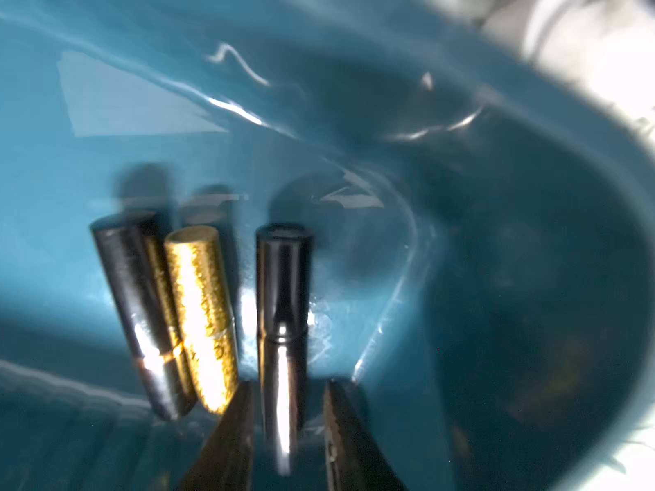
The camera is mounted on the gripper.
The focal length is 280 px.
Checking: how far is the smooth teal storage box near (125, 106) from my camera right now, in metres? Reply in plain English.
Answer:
The distance from the camera to the smooth teal storage box near (125, 106) is 0.078 m.
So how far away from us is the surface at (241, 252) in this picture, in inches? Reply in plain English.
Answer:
Measured from the camera, the surface at (241, 252) is 4.0 in away.
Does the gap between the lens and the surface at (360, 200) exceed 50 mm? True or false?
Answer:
True.
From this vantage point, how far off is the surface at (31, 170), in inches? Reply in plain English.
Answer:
From the viewpoint of this photo, the surface at (31, 170) is 3.2 in away.
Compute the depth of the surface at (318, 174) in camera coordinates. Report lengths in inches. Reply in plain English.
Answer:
Relative to the camera, the surface at (318, 174) sits at a depth of 3.7 in.
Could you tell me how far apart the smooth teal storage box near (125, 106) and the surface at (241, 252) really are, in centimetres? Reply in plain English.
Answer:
The distance from the smooth teal storage box near (125, 106) to the surface at (241, 252) is 5.7 cm.
